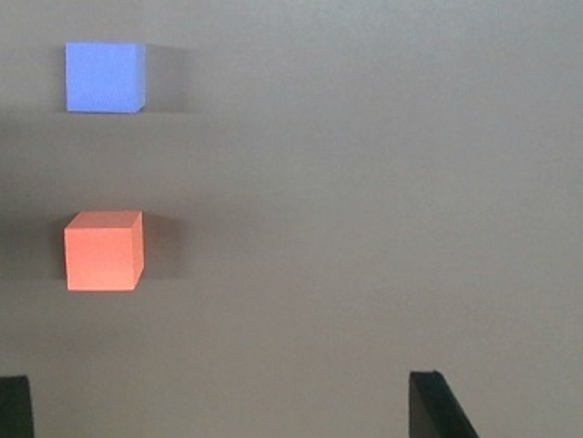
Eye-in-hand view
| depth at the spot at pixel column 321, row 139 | 630 millimetres |
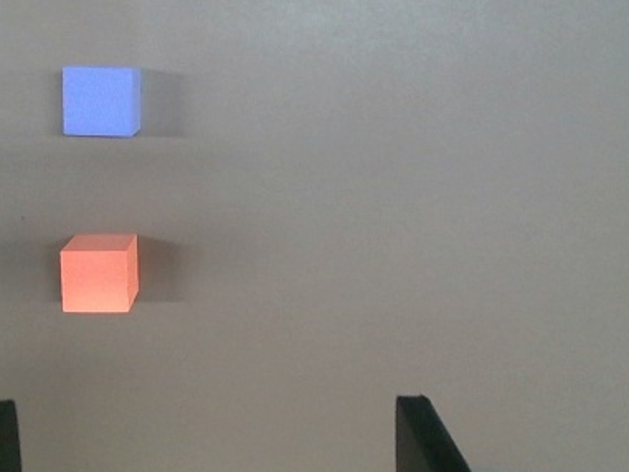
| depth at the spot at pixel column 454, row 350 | 710 millimetres |
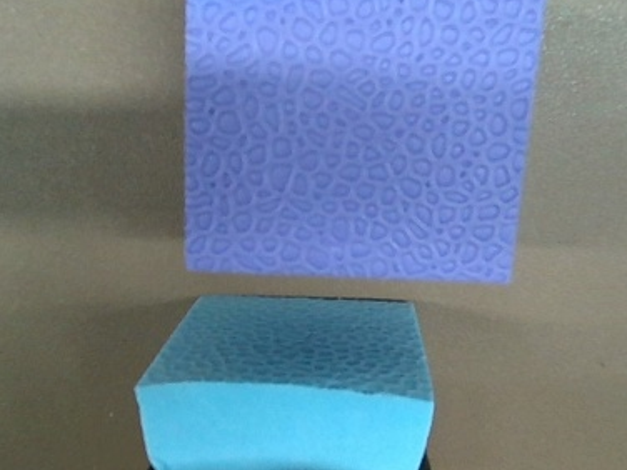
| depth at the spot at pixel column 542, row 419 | 187 millimetres |
